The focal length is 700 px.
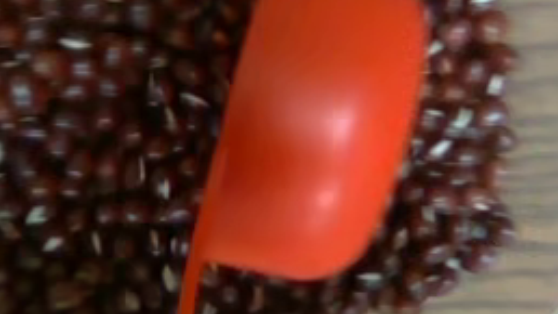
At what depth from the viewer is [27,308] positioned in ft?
0.450

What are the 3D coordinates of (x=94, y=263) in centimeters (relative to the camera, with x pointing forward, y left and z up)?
(13.8, 3.7, -2.1)

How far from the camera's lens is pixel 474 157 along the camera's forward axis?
15.9 cm

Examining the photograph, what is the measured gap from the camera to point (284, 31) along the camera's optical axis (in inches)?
4.65

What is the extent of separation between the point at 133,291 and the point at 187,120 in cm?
3.6

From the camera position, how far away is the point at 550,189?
0.211 m

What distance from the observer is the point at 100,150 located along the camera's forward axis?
0.136 meters

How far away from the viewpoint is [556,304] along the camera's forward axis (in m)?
0.223

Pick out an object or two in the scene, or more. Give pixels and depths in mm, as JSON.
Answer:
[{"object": "scoop", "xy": [314, 107], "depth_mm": 117}, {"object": "beans", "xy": [3, 141], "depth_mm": 133}]

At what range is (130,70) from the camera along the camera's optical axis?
5.33 inches

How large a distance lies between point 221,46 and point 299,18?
23 mm

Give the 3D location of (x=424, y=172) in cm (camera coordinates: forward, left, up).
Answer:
(15.7, -3.1, -0.3)

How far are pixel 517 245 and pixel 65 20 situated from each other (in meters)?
0.146

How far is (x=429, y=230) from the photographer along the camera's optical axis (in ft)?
0.515

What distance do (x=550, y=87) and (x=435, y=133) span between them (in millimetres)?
62
